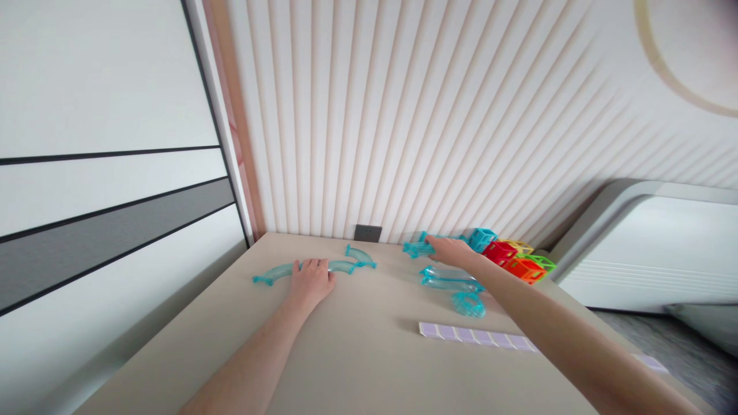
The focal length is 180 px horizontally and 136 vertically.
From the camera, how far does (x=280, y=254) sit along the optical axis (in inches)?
20.87

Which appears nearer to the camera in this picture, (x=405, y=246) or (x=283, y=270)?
(x=283, y=270)

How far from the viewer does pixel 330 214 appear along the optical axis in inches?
23.31

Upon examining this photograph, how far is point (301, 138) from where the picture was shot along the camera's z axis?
1.478ft

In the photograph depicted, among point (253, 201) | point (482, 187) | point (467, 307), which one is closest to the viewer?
point (467, 307)

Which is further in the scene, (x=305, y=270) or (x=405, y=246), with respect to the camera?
(x=405, y=246)

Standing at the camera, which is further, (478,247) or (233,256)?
(478,247)

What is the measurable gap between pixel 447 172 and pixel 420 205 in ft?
0.483

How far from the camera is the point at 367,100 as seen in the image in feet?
1.292

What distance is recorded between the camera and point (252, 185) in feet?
1.786

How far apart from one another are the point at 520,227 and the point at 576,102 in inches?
17.95

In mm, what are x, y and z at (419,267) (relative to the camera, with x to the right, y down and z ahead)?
(160, 248, 514)

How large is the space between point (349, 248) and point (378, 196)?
24.0cm

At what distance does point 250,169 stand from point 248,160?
37 mm

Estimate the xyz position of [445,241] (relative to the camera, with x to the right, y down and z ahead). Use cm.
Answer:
(20.4, 13.0, 44.7)

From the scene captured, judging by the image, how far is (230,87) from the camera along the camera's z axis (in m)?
0.385

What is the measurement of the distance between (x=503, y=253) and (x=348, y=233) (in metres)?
0.468

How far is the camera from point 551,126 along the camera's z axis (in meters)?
0.407

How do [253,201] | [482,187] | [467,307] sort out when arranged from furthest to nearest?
[253,201], [482,187], [467,307]

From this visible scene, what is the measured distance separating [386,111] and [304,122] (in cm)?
19.5

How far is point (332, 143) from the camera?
1.484ft

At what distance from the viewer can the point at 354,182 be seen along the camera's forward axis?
0.517 metres

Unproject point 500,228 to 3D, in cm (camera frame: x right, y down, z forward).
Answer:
(45.8, 11.8, 59.8)
